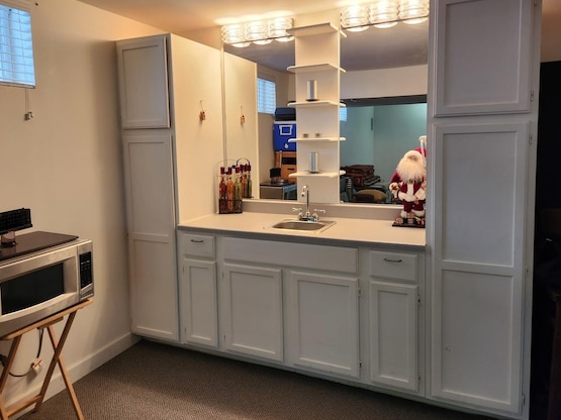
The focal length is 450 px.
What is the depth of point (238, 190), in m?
3.38
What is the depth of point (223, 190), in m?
3.37
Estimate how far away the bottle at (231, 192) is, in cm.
336.0
